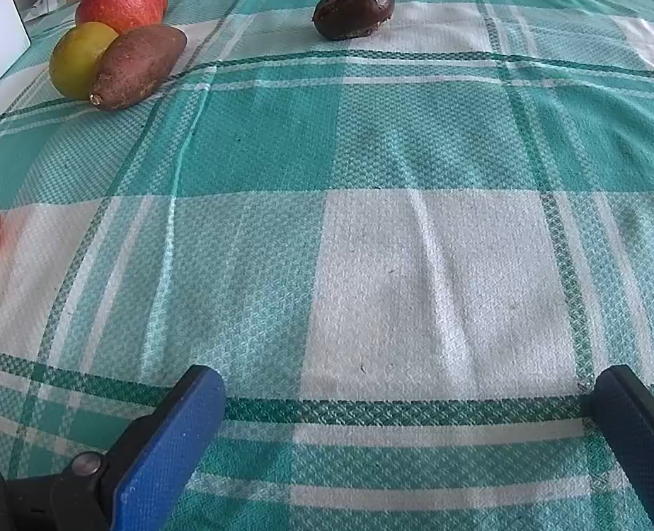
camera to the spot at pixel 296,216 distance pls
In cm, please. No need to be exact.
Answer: The distance from the camera to the spot at pixel 296,216 is 15 cm.
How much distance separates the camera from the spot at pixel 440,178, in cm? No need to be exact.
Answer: From the viewpoint of this photo, the spot at pixel 440,178 is 15 cm away.
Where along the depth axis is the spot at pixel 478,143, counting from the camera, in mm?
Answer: The spot at pixel 478,143 is at a depth of 157 mm.
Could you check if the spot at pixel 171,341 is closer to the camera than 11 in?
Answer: yes
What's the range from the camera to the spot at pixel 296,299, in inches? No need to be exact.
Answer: The distance from the camera to the spot at pixel 296,299 is 5 in.
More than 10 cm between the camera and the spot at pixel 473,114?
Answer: yes
